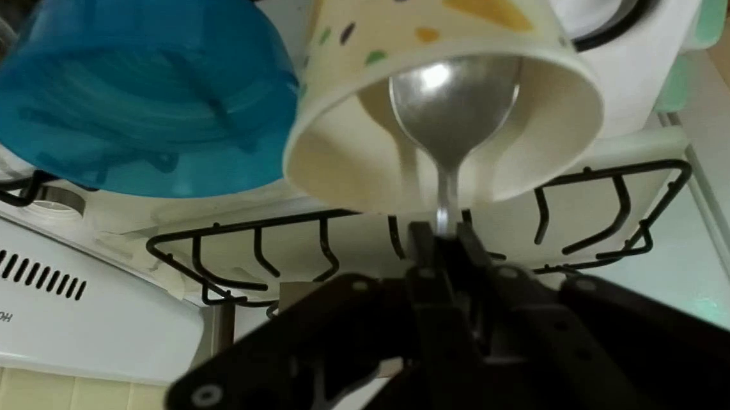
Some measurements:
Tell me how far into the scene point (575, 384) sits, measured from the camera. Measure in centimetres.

~8.0 centimetres

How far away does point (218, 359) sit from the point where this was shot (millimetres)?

~93 millimetres

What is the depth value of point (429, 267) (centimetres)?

~13.2 centimetres

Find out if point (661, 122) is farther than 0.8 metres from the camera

no

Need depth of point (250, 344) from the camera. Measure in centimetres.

~9.7 centimetres

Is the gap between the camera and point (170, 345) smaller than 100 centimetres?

yes

